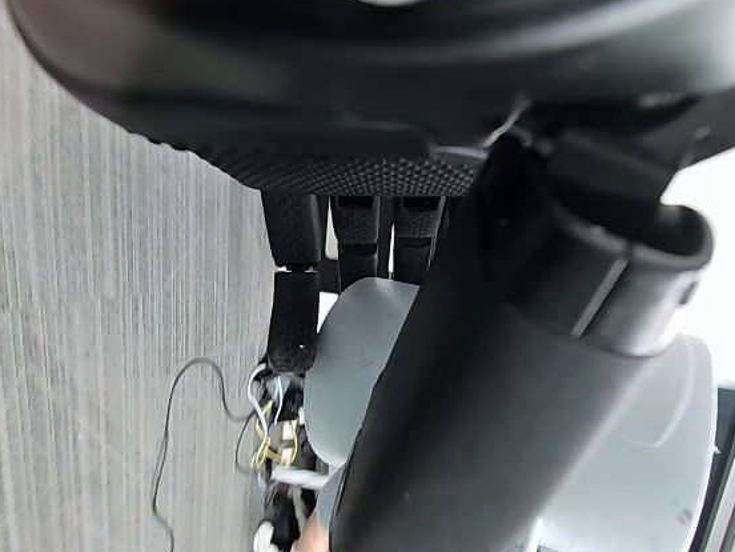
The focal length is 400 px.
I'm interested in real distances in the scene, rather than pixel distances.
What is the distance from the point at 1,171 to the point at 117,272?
29.2 centimetres

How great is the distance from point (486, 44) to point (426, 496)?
6.0 cm

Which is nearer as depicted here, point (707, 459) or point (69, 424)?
point (707, 459)

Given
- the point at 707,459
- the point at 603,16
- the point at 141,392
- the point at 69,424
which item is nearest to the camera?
the point at 603,16

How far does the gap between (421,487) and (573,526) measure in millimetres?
71

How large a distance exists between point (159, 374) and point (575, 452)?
121.1cm

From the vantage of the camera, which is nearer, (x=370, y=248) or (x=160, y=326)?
(x=370, y=248)

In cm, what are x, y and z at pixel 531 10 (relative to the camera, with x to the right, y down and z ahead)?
(1.5, -2.4, 3.7)

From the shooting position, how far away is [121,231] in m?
0.95

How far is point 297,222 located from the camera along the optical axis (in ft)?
0.43

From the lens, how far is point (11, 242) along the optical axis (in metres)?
0.73

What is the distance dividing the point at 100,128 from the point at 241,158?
100.1 centimetres

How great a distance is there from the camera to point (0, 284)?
28.34 inches

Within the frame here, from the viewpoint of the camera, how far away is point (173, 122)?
5.4 centimetres

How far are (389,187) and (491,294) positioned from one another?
4.5 centimetres

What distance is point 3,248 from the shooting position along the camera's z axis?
2.371 feet

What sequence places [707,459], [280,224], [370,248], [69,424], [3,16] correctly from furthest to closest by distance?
[69,424]
[3,16]
[370,248]
[280,224]
[707,459]

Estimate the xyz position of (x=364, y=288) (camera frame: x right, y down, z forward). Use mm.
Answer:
(-1, 5, 147)

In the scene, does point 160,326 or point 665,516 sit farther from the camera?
point 160,326

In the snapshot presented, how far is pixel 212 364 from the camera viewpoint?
1292 millimetres

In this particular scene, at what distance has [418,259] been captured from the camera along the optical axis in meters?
0.15

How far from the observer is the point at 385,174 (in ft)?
0.26

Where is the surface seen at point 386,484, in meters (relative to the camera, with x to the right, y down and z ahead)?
(0.003, 0.034, 0.062)
